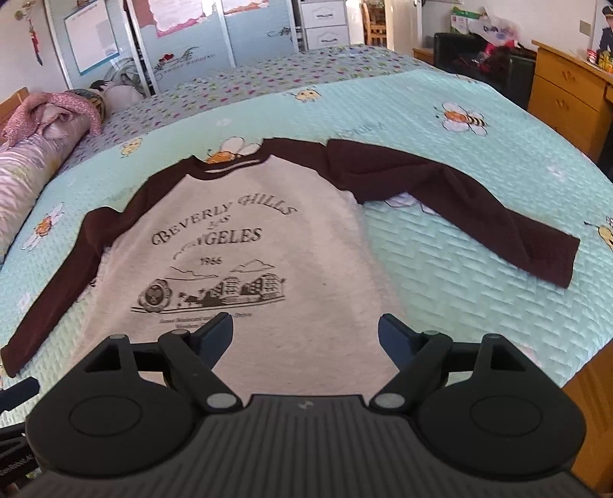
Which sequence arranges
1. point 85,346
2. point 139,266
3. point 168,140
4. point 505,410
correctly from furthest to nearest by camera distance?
point 168,140 → point 139,266 → point 85,346 → point 505,410

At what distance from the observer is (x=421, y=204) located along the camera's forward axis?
38.5 cm

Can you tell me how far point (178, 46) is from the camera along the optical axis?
167.7 cm

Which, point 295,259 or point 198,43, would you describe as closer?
point 295,259

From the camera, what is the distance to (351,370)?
24.3cm

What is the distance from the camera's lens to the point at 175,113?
902 mm

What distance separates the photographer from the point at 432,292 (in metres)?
0.29

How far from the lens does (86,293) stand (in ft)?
1.21

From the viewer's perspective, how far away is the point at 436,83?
74.0cm

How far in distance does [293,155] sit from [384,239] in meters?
0.23

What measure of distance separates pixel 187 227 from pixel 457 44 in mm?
1900

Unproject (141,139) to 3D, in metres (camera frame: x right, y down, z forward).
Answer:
(-0.534, -0.359, 0.765)

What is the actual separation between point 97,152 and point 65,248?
0.58 m

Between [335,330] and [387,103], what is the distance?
624 millimetres

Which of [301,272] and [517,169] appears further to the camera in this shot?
[517,169]

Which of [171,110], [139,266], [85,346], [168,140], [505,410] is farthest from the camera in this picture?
[171,110]

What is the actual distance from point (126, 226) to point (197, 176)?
0.540ft

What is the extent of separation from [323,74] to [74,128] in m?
1.15

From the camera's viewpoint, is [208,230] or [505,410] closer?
[505,410]

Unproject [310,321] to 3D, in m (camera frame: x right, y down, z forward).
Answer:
(0.004, 0.072, 0.285)

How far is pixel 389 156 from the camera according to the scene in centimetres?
40.4

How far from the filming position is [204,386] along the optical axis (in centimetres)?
6.1

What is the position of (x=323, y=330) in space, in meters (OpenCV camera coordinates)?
(0.016, 0.079, 0.276)
